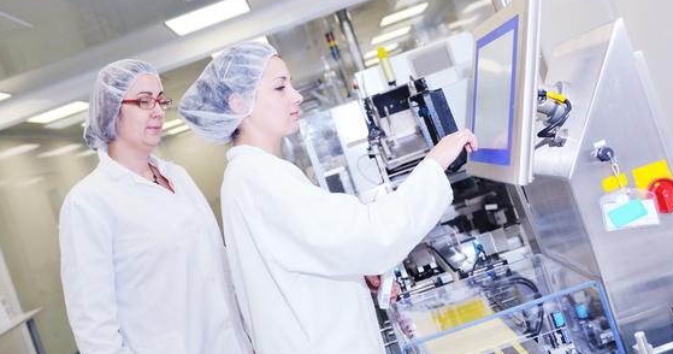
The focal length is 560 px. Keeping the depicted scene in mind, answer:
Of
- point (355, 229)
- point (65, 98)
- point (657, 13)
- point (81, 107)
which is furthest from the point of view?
point (81, 107)

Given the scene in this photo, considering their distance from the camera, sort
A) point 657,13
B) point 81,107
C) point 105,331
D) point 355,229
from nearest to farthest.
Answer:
1. point 355,229
2. point 105,331
3. point 657,13
4. point 81,107

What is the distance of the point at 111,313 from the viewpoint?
138 centimetres

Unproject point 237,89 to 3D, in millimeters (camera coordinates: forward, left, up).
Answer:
(1206, 212, 187)

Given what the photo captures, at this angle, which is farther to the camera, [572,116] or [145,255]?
[145,255]

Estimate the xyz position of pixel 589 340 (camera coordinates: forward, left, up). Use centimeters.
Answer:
(114, -51, -33)

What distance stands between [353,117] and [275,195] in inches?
83.3

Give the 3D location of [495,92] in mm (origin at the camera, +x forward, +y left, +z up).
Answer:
(1079, -305, 163)

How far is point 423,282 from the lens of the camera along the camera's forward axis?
2.02 metres

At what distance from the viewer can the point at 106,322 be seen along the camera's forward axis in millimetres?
1364

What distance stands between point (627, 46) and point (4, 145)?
15.2 feet

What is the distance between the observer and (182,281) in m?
1.53

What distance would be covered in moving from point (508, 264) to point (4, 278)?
3828 millimetres

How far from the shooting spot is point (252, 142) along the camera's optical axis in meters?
1.22

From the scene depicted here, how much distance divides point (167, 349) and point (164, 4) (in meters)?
2.32

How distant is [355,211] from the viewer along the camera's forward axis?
103cm

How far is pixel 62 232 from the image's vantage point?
1.43 metres

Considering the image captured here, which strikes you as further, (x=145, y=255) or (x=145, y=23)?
(x=145, y=23)

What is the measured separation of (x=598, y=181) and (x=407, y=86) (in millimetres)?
1085

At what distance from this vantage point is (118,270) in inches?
57.6

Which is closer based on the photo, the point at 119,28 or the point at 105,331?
the point at 105,331

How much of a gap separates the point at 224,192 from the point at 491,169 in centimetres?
54

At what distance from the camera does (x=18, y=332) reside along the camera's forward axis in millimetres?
3872
